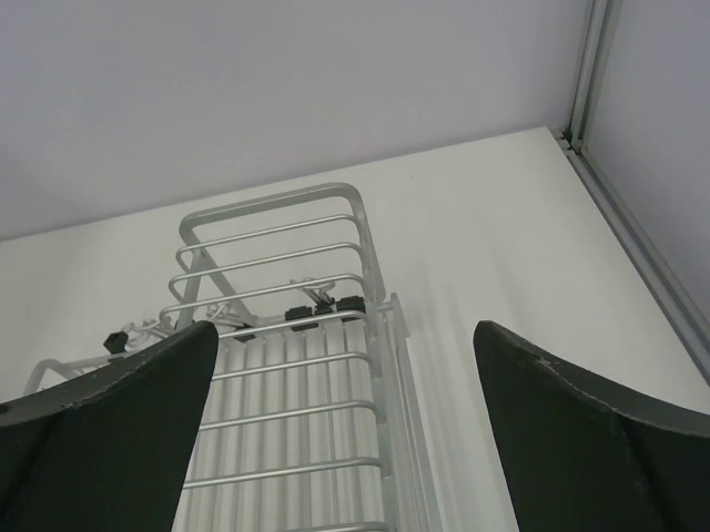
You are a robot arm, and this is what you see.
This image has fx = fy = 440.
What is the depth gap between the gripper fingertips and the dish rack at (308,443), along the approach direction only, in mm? Roughly 73 millimetres.
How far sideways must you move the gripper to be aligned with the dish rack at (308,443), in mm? From here, 45 millimetres left.
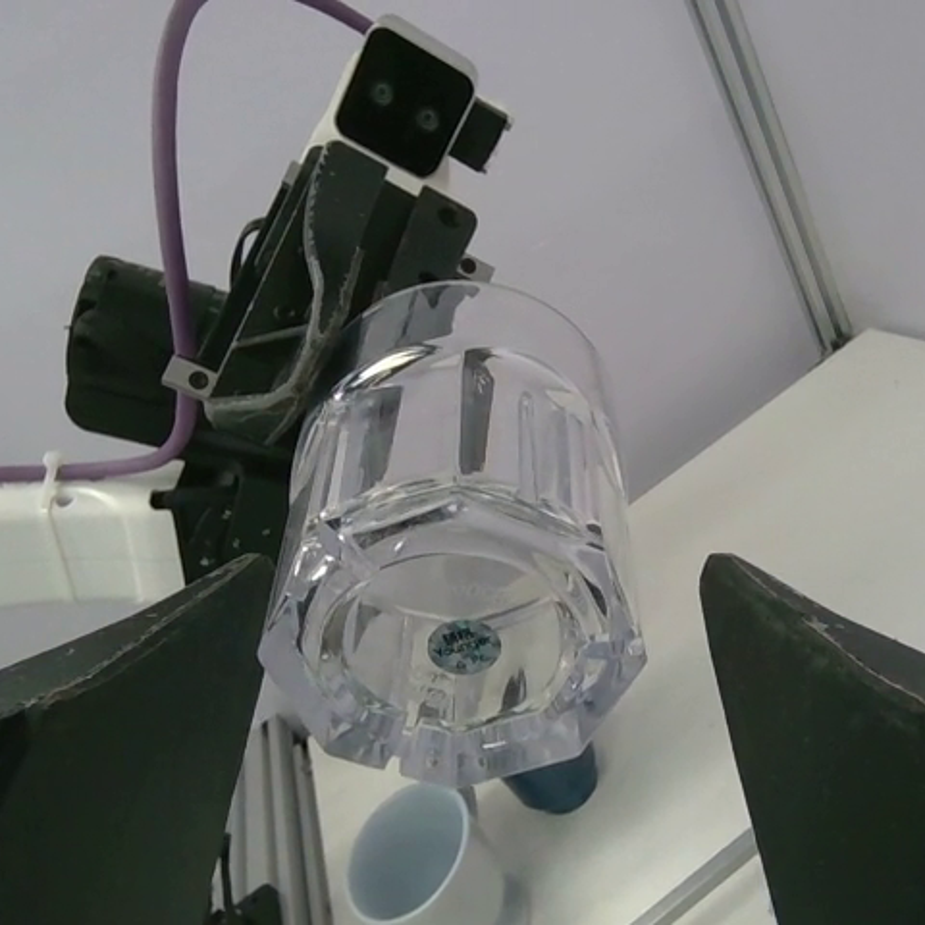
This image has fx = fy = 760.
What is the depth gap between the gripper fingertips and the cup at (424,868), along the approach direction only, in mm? Roughly 30 millimetres.
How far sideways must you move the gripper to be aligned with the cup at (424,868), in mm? From here, 48 millimetres left.
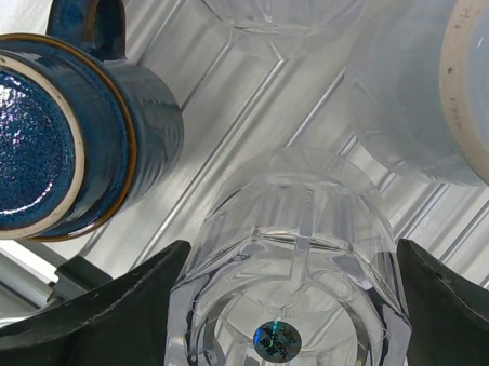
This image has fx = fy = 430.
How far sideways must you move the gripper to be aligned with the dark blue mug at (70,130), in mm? From here, 58 millimetres left.
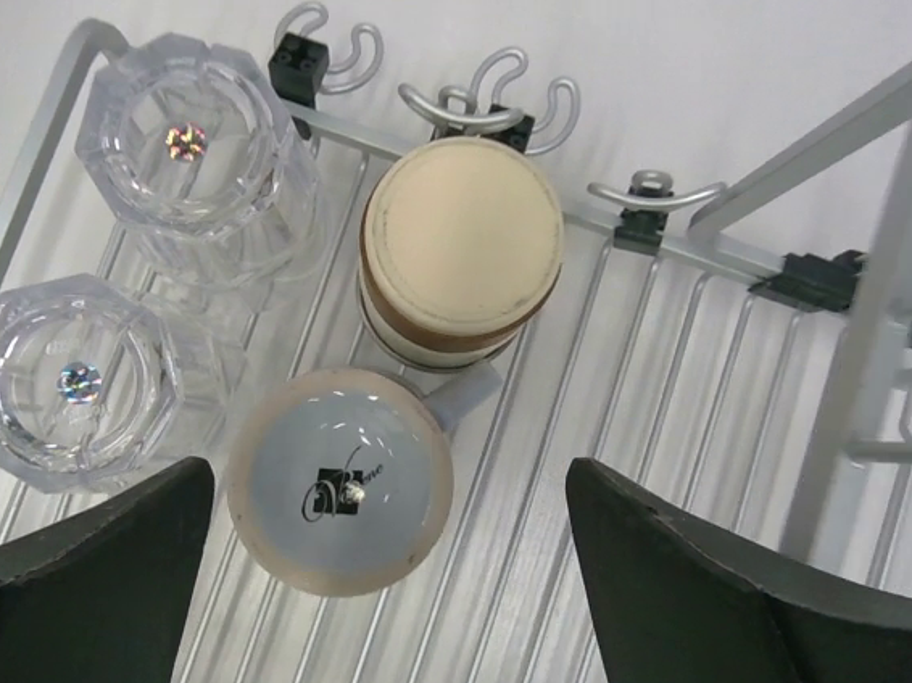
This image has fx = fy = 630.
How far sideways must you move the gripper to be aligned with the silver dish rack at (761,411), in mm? From here, 190 millimetres right.
